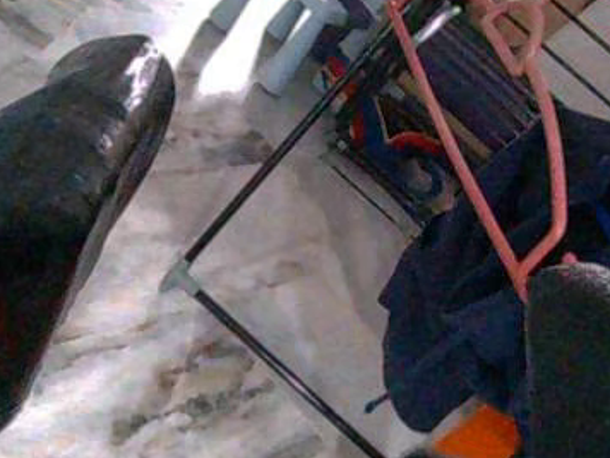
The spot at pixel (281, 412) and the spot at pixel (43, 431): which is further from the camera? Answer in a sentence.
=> My answer is the spot at pixel (281, 412).
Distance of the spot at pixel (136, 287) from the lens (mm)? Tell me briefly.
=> Close to 1077 millimetres.
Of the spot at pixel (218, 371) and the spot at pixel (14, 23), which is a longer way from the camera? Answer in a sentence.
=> The spot at pixel (14, 23) is deeper.
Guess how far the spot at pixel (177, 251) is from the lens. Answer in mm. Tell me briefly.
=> Around 1180 millimetres.
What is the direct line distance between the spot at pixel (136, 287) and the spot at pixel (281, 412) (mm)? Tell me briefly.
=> Somewhere around 297 millimetres.
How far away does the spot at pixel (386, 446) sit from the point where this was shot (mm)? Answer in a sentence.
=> I'd say 1177 millimetres.
